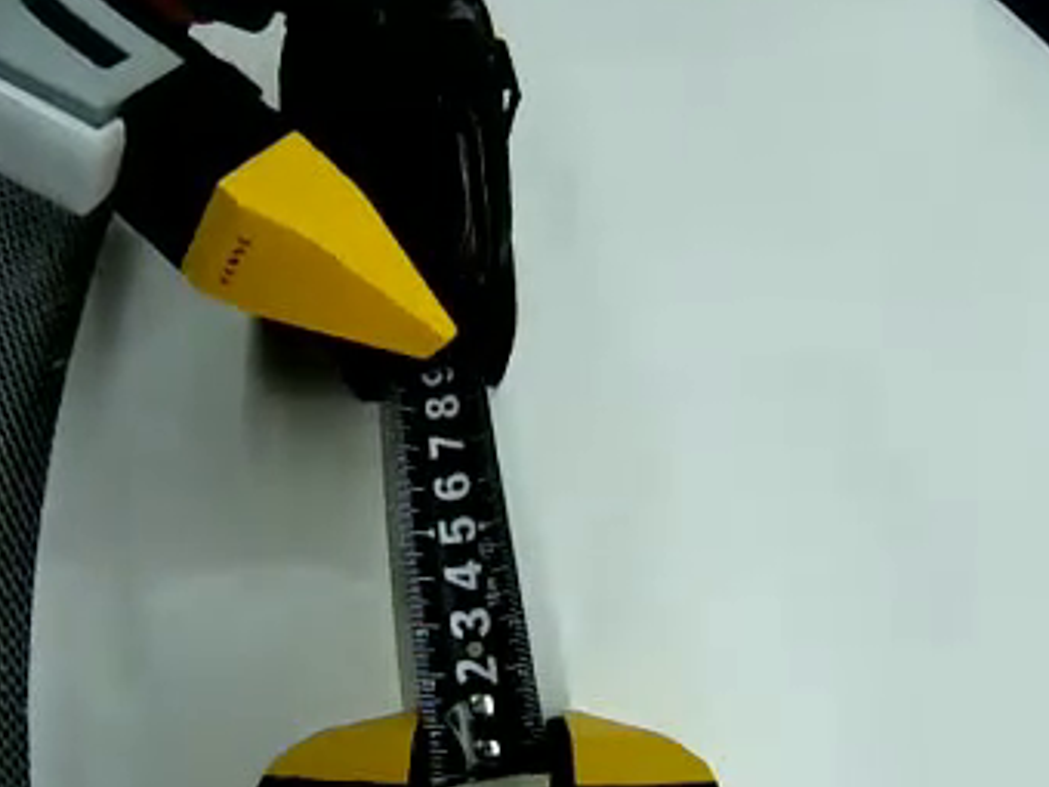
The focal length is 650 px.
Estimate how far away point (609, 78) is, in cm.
22.4
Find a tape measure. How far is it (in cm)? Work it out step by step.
Pixel: (461, 609)
Endpoints: (395, 585), (513, 565)
Apparent size = sqrt((513 - 395)^2 + (585 - 565)^2) = 120 px
Physical size ≈ 2.3 cm
Depth = focal length * physical size / apparent size = 650 * 2.3 / 120 = 12.5 cm
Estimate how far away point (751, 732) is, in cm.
12.1
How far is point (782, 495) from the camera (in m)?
0.147
